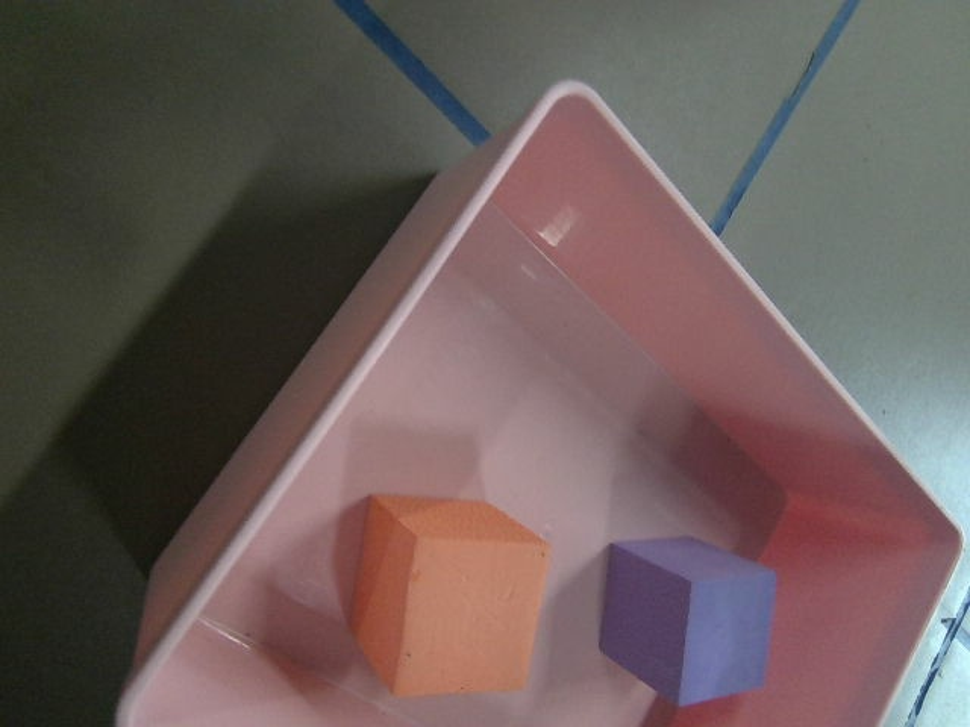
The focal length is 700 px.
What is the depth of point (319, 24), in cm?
30.6
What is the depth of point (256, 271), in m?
0.297
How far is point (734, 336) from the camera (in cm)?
31.8
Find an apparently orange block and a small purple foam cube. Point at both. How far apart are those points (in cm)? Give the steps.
Apparently orange block: at (449, 571), depth ≈ 27.5 cm
Small purple foam cube: at (688, 606), depth ≈ 33.6 cm
Gap in the image plane ≈ 11.6 cm
Depth gap = 33.6 − 27.5 = 6.1 cm
Total distance = √(gap in the image plane² + depth gap²) = √(11.6² + 6.1²) = 13.1 cm
